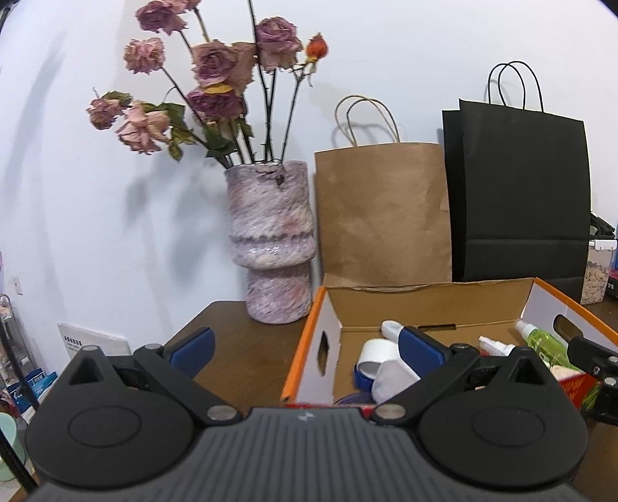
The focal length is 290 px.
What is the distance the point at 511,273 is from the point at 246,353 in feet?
1.32

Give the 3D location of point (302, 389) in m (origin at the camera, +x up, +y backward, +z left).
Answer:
(-0.100, -0.204, 0.003)

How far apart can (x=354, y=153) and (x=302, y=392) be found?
0.36 m

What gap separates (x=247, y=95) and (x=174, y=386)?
532mm

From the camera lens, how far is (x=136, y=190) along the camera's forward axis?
56.5 centimetres

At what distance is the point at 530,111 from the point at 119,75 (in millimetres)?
867

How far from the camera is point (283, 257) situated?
402 millimetres

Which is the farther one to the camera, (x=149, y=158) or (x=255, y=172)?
(x=149, y=158)

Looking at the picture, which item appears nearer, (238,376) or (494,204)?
(238,376)

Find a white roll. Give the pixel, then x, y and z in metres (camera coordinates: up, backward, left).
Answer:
[376, 353], at (-0.090, -0.254, -0.065)

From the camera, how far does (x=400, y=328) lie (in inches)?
14.05

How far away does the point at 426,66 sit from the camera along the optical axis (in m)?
0.40

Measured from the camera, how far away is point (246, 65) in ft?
0.92

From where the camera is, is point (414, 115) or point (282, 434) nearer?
point (282, 434)

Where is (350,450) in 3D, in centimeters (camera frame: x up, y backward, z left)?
(-3.8, -4.7, -0.9)

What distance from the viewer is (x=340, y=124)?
18.04 inches

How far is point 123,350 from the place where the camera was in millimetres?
695

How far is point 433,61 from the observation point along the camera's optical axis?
392mm
